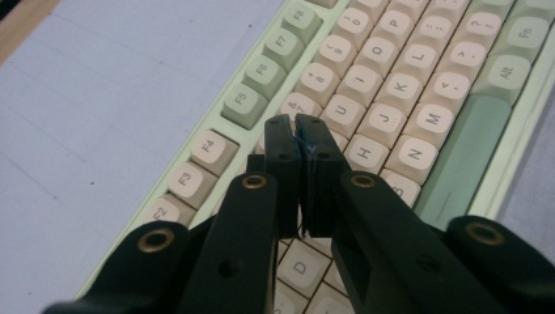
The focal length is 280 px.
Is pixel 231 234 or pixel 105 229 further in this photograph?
pixel 105 229

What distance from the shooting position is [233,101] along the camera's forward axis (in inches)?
5.52

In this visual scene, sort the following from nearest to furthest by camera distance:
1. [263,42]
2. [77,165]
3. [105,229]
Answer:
1. [263,42]
2. [105,229]
3. [77,165]

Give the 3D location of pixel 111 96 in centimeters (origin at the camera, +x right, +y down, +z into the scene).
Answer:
(-12.5, -4.6, 21.3)

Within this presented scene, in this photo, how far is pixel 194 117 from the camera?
191mm

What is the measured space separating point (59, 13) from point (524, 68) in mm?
356

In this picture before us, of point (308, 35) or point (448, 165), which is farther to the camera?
point (308, 35)

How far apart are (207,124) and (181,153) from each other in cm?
2.0

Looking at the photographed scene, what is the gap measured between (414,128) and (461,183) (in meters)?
0.030

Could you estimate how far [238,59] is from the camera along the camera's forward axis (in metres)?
0.200

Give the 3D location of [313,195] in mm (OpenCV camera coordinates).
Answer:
(11, 12, 86)

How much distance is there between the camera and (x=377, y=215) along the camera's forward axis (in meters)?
0.065

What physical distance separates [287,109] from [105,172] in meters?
0.136

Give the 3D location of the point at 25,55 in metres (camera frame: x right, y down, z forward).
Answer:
(-0.225, -0.091, 0.252)

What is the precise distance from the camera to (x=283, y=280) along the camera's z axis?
0.115 metres

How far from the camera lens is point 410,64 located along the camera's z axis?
136 millimetres

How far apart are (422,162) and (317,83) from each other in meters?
0.060

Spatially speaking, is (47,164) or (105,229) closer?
(105,229)

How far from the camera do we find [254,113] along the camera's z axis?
0.463 ft

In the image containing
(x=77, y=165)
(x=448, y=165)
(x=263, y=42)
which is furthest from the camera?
(x=77, y=165)

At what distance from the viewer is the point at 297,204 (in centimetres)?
8.7

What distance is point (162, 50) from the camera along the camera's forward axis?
0.219 m

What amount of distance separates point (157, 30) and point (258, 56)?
130mm
